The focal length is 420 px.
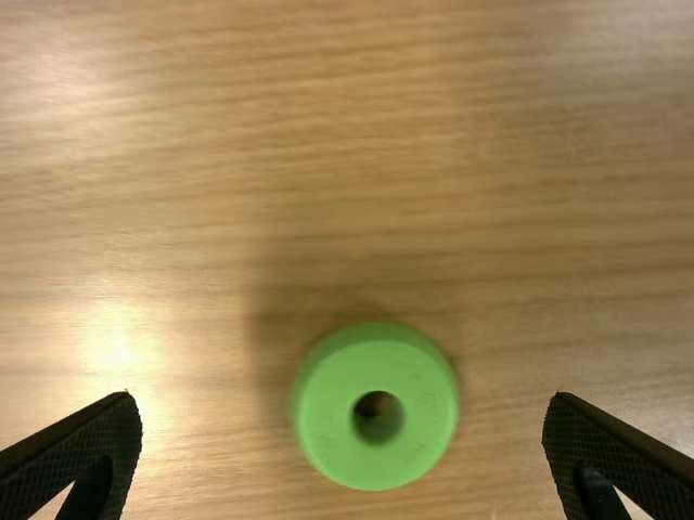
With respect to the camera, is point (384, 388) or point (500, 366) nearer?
point (384, 388)

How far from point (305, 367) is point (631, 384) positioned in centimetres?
12.0

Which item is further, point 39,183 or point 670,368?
point 670,368

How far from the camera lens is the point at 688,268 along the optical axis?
149mm

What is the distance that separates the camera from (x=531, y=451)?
152mm

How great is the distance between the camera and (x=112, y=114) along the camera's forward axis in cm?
13.1

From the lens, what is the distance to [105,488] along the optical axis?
3.27 inches

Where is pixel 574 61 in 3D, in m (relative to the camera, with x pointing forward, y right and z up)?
(0.139, 0.078, 0.067)

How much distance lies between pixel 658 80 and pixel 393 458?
15.3cm

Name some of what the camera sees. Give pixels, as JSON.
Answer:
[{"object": "light green ring", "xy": [337, 424]}]

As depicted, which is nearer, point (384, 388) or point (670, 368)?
point (384, 388)

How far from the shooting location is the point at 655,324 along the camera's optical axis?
151 millimetres

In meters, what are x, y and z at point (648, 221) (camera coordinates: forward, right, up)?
(0.146, 0.109, 0.014)

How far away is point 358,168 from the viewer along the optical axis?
0.453 feet

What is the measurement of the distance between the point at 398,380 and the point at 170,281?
0.260 feet

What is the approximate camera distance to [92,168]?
132mm

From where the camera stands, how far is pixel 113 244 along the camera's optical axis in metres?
0.14
